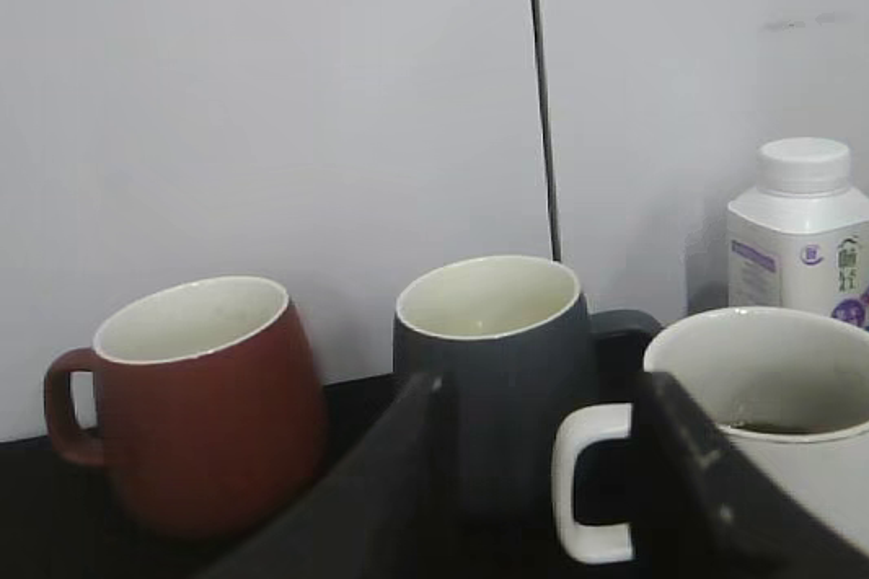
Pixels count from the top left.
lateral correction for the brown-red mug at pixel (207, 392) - Left.
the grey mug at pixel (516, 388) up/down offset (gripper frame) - Down: 94 millimetres.
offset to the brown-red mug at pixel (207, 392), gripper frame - Left: 126 millimetres; down: 101 millimetres; forward: 168 millimetres.
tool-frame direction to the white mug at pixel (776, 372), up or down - Down.
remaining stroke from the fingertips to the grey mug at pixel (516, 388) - 160 millimetres.
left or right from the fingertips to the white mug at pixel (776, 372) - Right.
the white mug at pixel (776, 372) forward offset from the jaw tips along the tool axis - 128 millimetres.
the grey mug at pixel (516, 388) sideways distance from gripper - Left: 6 millimetres.
